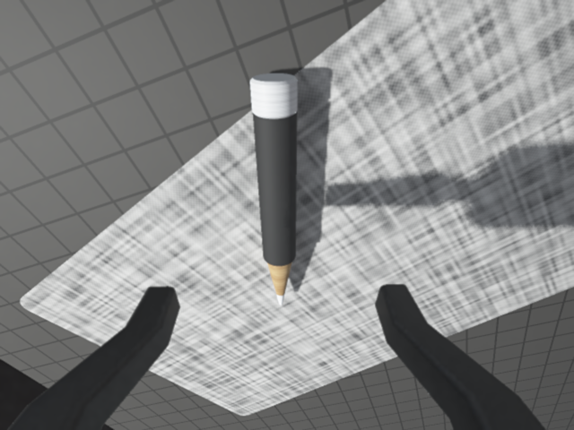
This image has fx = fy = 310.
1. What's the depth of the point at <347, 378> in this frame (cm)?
27.2
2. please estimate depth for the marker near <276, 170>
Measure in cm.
13.2
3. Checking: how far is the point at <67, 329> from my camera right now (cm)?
21.8
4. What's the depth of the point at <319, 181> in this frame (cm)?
15.7
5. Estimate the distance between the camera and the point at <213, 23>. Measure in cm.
11.7
